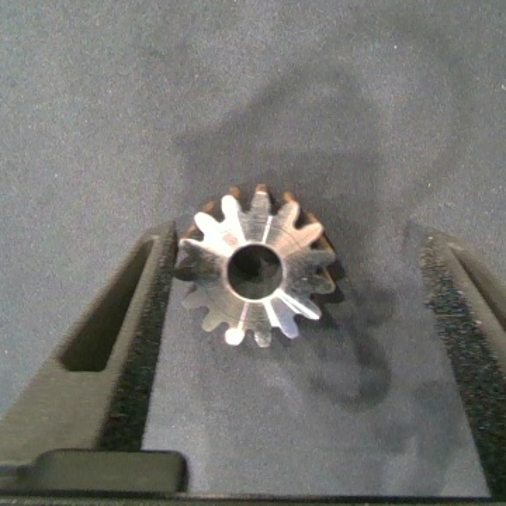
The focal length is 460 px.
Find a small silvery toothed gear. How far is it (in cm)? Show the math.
Pixel: (259, 257)
Opposite edges: (206, 308), (316, 217)
Size in pixels = √((316 - 206)² + (308 - 217)²) = 143 px
Actual size ≈ 3.8 cm
Depth = focal length · actual size / size in pixels = 460 · 3.8 / 143 = 12.2 cm
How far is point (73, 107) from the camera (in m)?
0.134
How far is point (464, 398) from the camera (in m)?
0.094
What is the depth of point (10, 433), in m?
0.065
